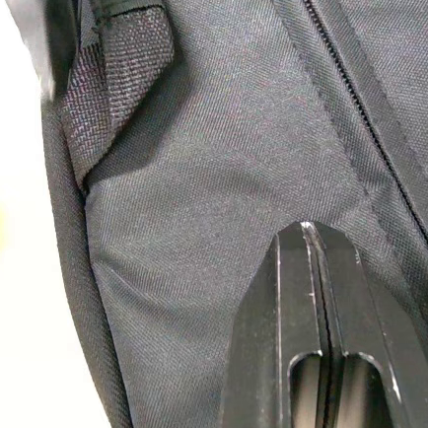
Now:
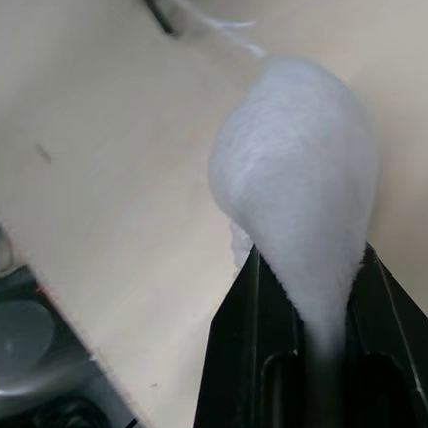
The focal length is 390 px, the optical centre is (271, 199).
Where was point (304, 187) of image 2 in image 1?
out of view
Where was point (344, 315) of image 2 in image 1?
on the gripper
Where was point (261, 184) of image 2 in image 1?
out of view
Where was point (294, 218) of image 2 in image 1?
out of view
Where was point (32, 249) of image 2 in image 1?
out of view
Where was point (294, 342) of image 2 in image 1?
on the gripper
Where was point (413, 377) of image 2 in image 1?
on the gripper
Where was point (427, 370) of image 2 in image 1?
on the gripper
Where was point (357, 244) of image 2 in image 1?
moved
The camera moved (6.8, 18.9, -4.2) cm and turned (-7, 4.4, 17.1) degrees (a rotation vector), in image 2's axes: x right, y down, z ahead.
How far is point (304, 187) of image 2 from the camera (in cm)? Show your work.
Same point in image 1: out of view, so can't triangulate
Depth by eye ≈ 6.7 cm
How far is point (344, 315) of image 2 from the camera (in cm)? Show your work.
Same point in image 1: it moves with the camera, so can't triangulate
Depth by eye ≈ 6.3 cm
